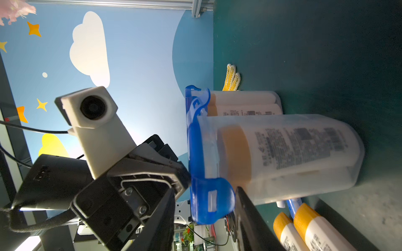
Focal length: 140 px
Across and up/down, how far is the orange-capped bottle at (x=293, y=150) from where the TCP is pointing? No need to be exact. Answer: Approximately 73 millimetres to the right and 16 millimetres up.
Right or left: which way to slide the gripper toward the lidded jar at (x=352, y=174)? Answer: For the lidded jar at (x=352, y=174), it's right.
